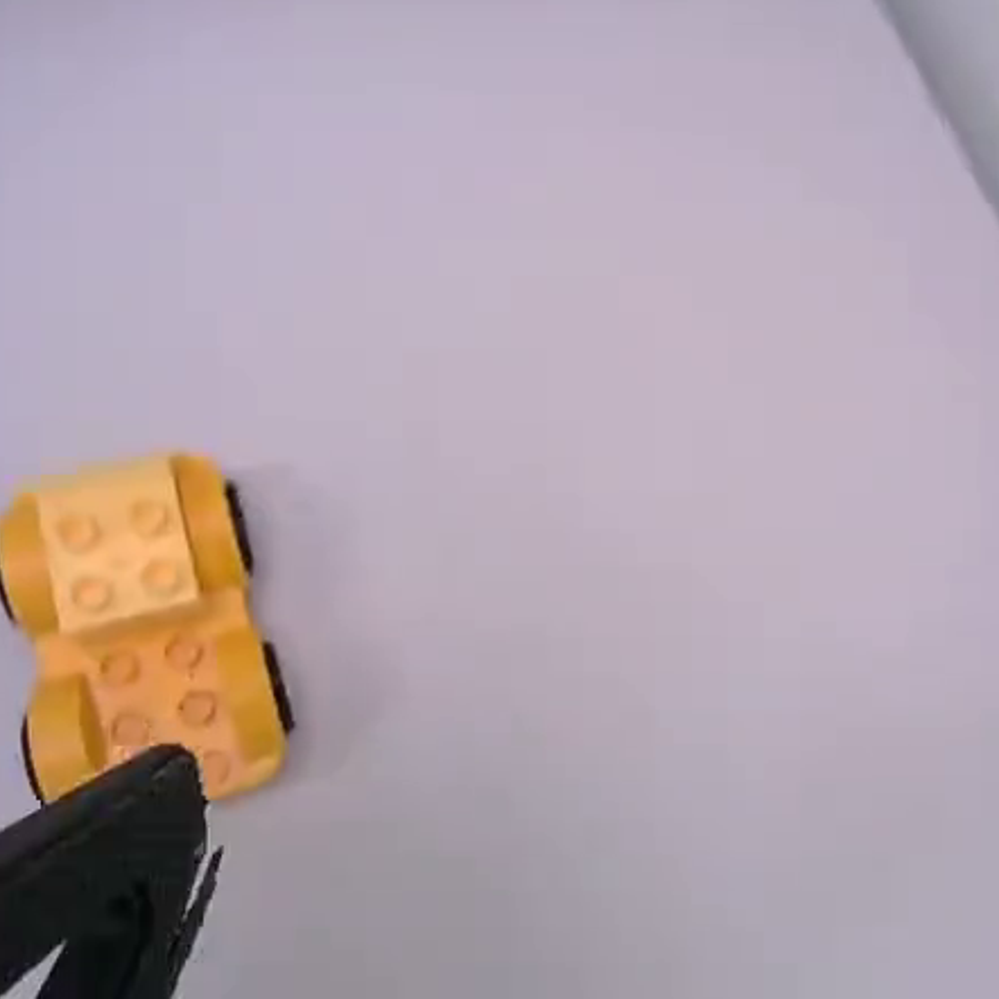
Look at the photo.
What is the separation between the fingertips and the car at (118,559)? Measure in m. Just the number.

0.182

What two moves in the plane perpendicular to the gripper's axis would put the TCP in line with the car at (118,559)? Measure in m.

0.129 to the left, 0.046 down

